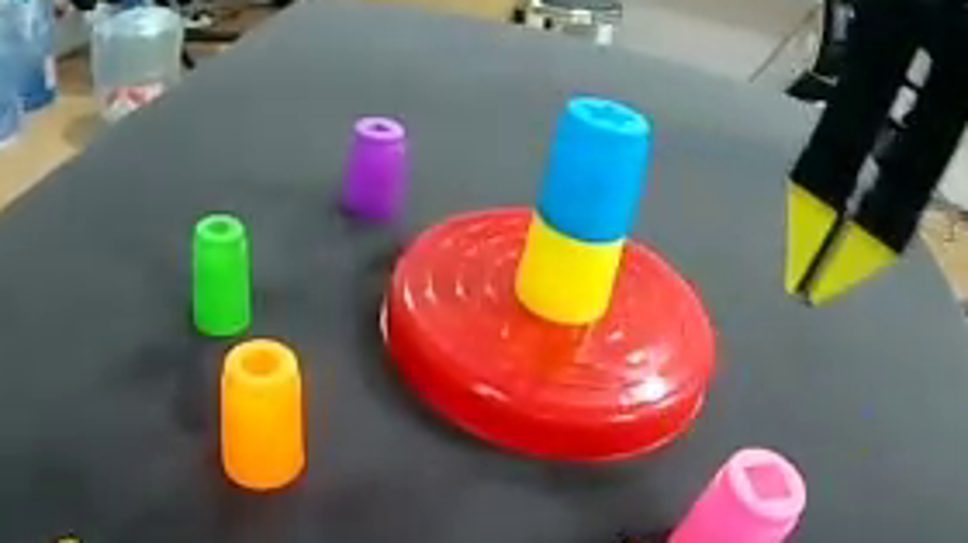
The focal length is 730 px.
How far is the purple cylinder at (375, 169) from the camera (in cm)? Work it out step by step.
Physical span ≈ 6.3 cm
Edge pixels: (375, 119), (375, 219)
Apparent span = 219 - 119 = 100 px
Depth = focal length * physical span / apparent span = 730 * 6.3 / 100 = 46.0 cm
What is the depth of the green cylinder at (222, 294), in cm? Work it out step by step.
Physical span ≈ 5.9 cm
Edge pixels: (222, 216), (222, 337)
Apparent span = 337 - 216 = 121 px
Depth = focal length * physical span / apparent span = 730 * 5.9 / 121 = 35.6 cm
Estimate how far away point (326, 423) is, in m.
0.314
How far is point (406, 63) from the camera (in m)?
0.714
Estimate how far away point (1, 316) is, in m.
0.349
